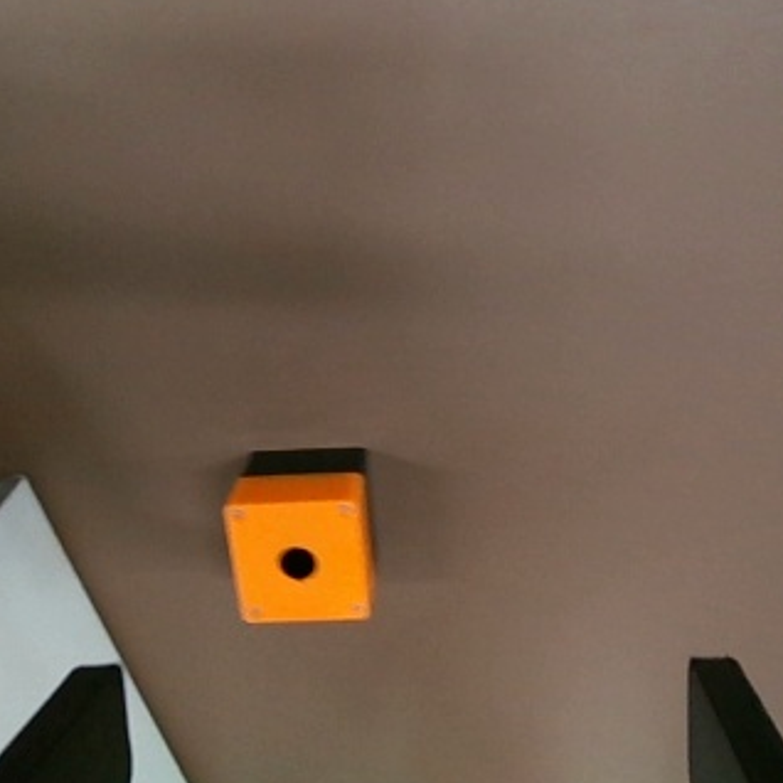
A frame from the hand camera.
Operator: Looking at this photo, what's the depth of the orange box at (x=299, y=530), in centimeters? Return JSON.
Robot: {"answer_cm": 52.1}
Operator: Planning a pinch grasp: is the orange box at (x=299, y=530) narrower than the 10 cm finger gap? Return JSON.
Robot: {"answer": true}
